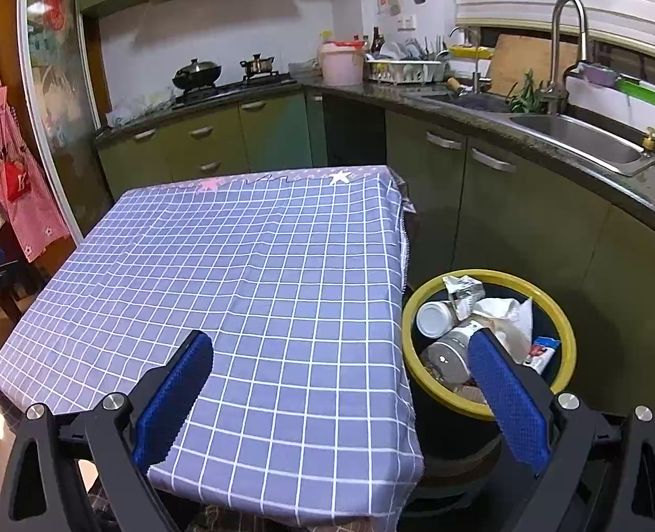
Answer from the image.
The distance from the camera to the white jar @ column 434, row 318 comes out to 38.1 centimetres.
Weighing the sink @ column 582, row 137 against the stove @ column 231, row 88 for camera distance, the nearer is the sink.
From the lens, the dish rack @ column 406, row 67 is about 119.2 centimetres away.
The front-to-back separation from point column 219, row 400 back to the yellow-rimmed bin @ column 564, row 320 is 6.9 centimetres.
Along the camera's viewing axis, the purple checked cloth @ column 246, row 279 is 39.4 centimetres out.
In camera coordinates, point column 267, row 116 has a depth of 167.8 centimetres.
